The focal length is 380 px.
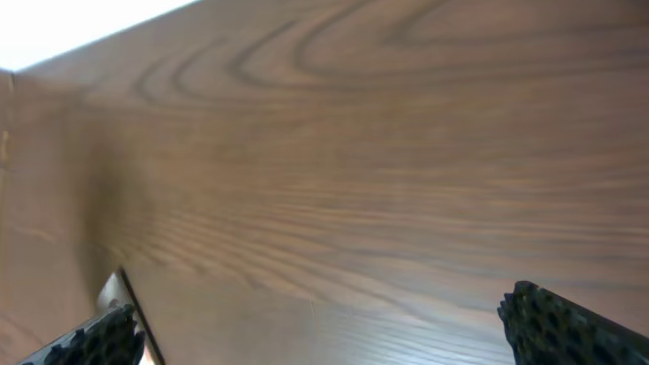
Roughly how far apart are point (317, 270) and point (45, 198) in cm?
62.5

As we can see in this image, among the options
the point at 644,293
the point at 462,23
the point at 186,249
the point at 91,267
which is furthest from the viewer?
the point at 91,267

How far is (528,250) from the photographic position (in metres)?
0.270

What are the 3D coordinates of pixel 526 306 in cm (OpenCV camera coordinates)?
(4.5, 2.8, 8.6)

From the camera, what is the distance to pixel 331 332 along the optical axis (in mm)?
346

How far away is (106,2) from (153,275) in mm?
394

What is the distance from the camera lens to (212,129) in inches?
17.74

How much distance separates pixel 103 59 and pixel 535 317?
27.88 inches

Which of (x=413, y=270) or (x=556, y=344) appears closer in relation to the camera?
(x=556, y=344)

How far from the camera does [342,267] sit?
34.5cm

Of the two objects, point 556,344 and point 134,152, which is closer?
point 556,344

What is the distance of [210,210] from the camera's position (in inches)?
17.42

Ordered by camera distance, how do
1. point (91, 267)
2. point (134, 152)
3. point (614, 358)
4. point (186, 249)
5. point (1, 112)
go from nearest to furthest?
1. point (614, 358)
2. point (186, 249)
3. point (134, 152)
4. point (91, 267)
5. point (1, 112)

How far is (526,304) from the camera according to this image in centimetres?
8.6

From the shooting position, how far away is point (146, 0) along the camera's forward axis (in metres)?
0.504

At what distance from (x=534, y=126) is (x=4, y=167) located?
3.366ft

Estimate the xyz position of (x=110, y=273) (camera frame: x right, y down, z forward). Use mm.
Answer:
(-328, 139, 551)

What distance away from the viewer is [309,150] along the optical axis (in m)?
0.373

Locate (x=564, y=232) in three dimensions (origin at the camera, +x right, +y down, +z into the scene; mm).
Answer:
(162, 34, 259)

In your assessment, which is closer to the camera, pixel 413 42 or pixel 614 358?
pixel 614 358

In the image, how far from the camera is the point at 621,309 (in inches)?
9.48

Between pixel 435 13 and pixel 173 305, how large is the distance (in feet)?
1.445

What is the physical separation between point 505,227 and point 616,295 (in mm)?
74
